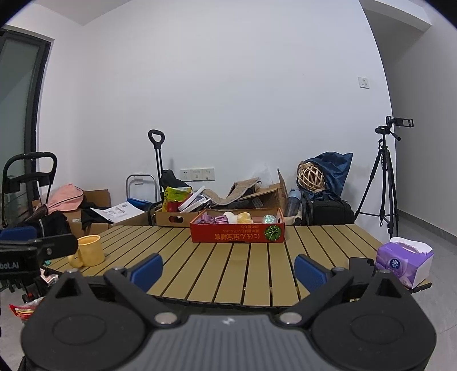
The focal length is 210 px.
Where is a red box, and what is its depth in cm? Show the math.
Location: (257, 232)
Opposite edges: (190, 227), (284, 224)
Apparent size = sqrt((284 - 190)^2 + (227 - 224)^2) = 94 px
Real size ≈ 32.6 cm
Distance = focal length * real size / apparent size = 210 * 32.6 / 94 = 72.8 cm
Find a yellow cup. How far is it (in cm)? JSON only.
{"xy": [89, 254], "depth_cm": 53.8}
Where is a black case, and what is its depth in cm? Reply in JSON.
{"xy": [327, 211], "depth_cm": 101.9}
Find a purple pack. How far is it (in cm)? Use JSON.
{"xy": [408, 259], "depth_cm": 34.4}
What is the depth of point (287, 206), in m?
1.027
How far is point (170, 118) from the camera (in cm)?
146.6
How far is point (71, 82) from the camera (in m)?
1.491
